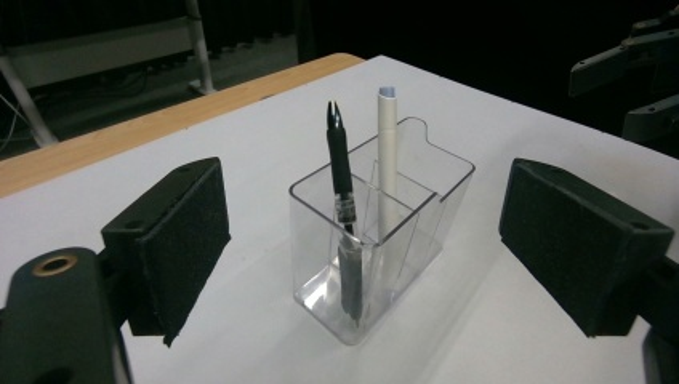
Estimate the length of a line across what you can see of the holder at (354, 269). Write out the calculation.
Actual size ~ 15.3 cm
Edge pixels: (295, 298), (433, 144)
Size in the image = sqrt((433 - 295)**2 + (298 - 144)**2) = 207 px
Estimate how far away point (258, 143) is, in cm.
40.8
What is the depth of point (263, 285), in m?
0.26
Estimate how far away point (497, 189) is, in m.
0.37
